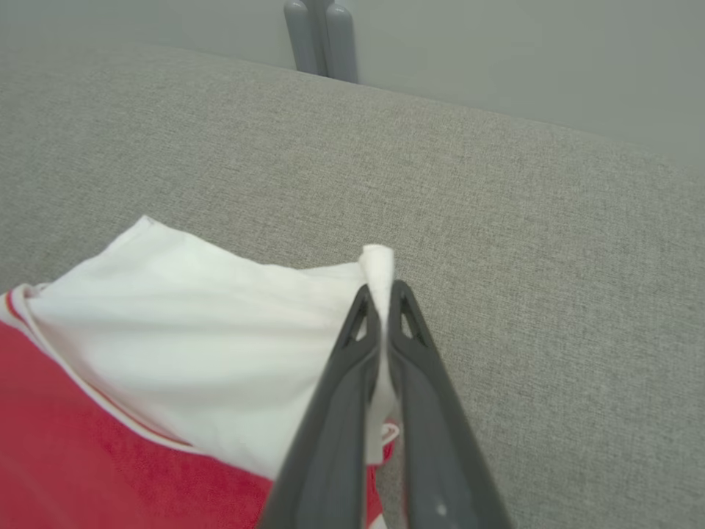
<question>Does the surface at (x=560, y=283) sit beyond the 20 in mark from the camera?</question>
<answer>Nope</answer>
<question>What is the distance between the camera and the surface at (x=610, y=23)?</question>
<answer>0.418 m</answer>
